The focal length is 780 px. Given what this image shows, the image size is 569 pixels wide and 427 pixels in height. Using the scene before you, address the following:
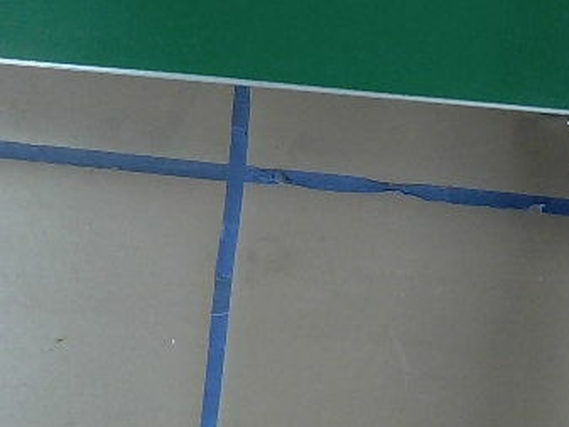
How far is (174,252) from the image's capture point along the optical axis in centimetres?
45.4

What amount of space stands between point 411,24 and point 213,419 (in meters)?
0.255

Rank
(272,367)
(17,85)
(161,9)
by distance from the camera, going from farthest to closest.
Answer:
(272,367), (17,85), (161,9)

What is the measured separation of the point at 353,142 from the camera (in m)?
0.452

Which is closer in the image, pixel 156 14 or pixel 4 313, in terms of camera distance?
pixel 156 14

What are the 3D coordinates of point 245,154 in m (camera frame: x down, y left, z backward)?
(-0.034, 0.022, -0.449)

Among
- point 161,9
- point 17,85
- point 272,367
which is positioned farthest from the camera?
point 272,367

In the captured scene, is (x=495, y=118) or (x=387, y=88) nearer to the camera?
(x=387, y=88)

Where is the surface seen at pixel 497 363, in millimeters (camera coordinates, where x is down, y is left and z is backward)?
(90, -127, -473)

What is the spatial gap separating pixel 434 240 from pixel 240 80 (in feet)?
0.532

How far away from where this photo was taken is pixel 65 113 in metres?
0.440

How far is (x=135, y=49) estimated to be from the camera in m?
0.367

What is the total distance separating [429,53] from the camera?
1.232ft

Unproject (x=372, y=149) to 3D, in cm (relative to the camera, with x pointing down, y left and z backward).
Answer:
(-3.7, -5.0, -45.3)

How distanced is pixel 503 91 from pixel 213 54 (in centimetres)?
14.0

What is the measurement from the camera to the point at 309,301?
462 millimetres

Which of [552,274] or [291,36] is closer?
[291,36]

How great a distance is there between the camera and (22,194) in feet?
1.459

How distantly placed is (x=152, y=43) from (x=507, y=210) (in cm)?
22.8

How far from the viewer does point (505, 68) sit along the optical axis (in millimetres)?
378

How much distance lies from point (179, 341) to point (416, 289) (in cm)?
14.3

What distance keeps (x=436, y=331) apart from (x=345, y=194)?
9.9 centimetres

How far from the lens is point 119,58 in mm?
367
